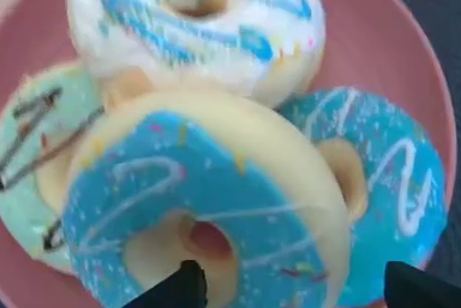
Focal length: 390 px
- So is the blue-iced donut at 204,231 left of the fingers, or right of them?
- left
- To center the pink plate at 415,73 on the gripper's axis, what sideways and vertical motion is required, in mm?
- right: 55 millimeters and up: 51 millimeters
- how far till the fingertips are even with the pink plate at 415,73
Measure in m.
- approximately 0.08 meters
